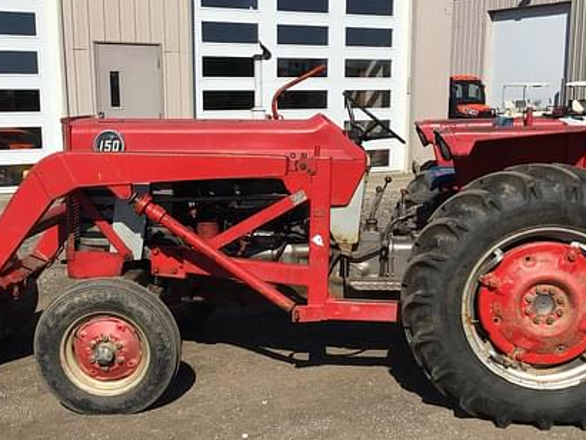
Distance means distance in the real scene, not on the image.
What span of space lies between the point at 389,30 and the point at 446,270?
30.2 feet

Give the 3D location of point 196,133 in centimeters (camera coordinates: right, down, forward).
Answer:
(-48, -43, 374)

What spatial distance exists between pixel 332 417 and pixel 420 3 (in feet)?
30.7

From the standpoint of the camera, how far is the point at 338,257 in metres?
3.85

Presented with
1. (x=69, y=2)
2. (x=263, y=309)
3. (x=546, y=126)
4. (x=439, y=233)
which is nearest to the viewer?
(x=439, y=233)

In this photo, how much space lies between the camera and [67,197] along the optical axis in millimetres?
3886

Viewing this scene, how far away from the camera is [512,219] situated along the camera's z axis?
3196mm

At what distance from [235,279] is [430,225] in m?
1.06

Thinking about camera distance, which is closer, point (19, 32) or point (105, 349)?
point (105, 349)

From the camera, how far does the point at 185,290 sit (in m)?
4.29

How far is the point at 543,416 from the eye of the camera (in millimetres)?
3278

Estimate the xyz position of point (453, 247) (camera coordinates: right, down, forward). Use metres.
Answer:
(0.68, 0.12, 3.20)

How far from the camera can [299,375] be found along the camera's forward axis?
4065 mm

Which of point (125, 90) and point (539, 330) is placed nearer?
point (539, 330)

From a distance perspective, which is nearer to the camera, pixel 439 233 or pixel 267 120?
pixel 439 233

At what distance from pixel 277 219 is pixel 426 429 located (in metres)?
1.32

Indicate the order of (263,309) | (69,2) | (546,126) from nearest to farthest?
1. (546,126)
2. (263,309)
3. (69,2)

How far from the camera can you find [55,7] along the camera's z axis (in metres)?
9.79

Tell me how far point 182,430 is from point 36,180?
1361 millimetres

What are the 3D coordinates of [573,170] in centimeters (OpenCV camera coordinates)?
(122, -21, 329)

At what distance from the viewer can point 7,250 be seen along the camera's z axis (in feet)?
12.0

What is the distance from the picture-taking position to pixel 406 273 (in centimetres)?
327

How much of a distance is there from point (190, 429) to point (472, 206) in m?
1.60
